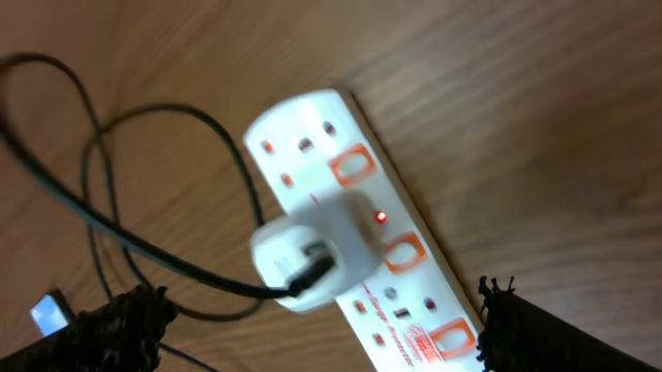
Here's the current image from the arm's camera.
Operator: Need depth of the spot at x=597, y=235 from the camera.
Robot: 162 millimetres
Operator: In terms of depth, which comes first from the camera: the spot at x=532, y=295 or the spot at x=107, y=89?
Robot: The spot at x=532, y=295
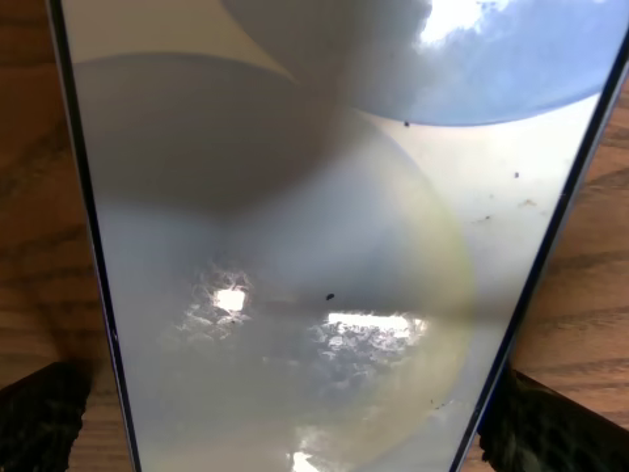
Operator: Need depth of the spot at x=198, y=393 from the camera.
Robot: 83 millimetres
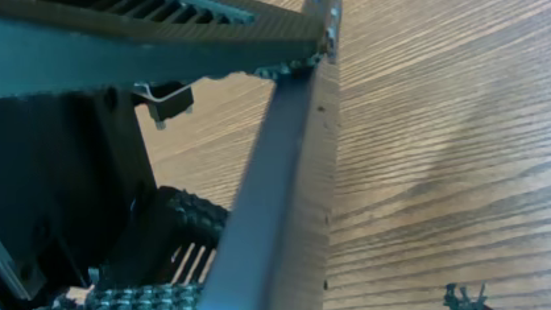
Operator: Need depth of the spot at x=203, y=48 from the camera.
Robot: 83 millimetres
